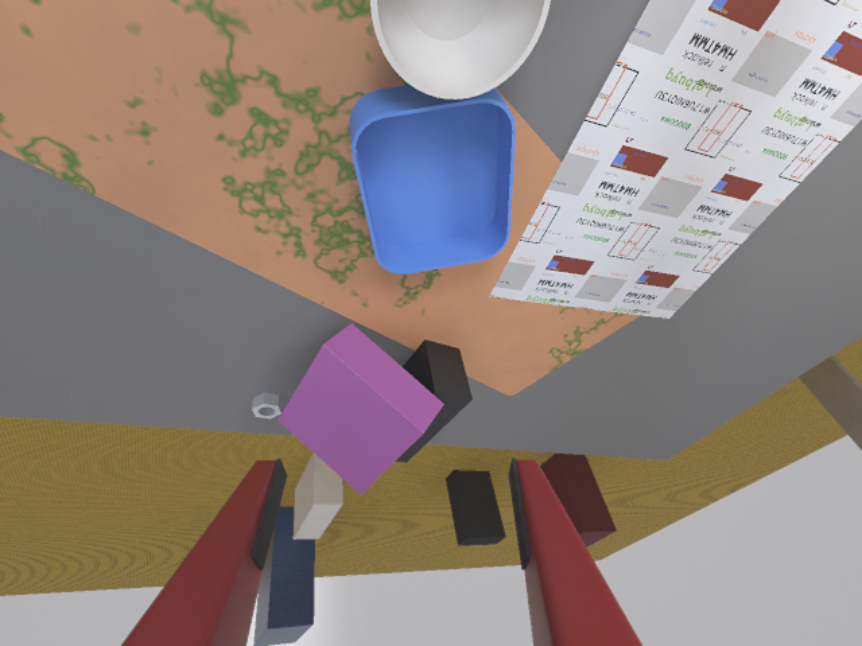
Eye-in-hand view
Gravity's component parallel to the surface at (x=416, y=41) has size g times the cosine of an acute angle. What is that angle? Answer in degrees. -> 41
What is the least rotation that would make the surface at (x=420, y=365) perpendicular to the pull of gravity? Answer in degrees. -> 90
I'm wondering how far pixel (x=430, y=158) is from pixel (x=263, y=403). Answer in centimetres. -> 29.4
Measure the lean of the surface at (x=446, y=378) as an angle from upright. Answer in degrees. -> 0
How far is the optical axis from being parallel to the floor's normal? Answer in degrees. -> 48
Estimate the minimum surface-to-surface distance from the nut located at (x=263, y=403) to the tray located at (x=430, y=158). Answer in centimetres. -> 21.9
